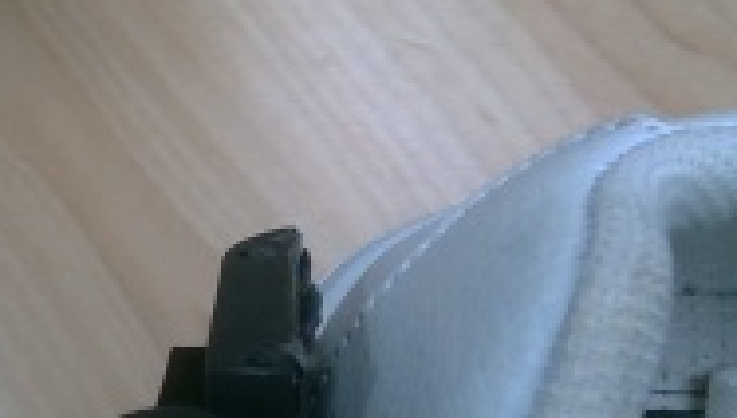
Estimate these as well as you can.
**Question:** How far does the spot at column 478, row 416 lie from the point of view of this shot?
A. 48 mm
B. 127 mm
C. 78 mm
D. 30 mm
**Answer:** C.

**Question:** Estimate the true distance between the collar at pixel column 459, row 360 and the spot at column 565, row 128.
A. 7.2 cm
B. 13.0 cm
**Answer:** B.

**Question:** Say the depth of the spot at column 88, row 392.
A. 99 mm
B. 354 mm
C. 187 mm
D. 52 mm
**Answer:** C.

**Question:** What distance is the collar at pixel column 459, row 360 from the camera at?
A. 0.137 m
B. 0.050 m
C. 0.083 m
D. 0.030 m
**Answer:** C.

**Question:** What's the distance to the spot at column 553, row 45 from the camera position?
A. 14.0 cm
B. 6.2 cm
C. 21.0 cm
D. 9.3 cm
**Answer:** C.

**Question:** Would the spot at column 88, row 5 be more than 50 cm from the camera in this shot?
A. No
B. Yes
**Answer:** A.

